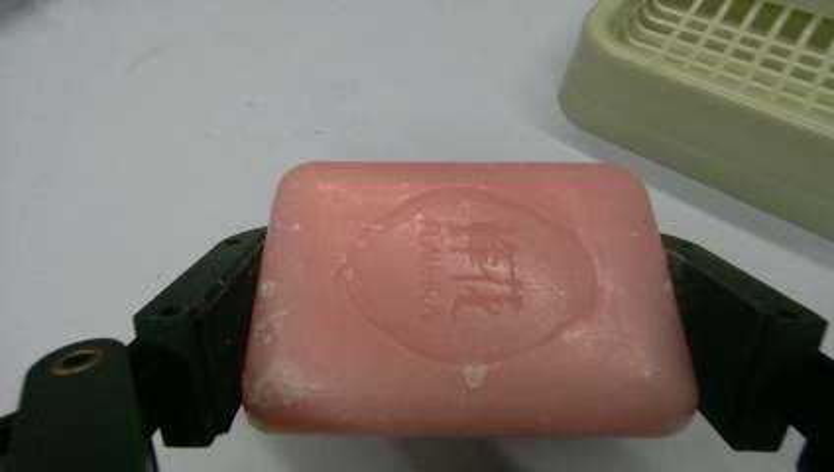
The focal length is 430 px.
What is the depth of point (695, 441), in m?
0.109
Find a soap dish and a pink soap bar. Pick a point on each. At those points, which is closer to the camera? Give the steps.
Soap dish: at (699, 83), depth ≈ 12.8 cm
Pink soap bar: at (465, 315), depth ≈ 6.9 cm
Depths: 6.9 < 12.8
Answer: pink soap bar
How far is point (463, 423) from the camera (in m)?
0.065
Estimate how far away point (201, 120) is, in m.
0.182
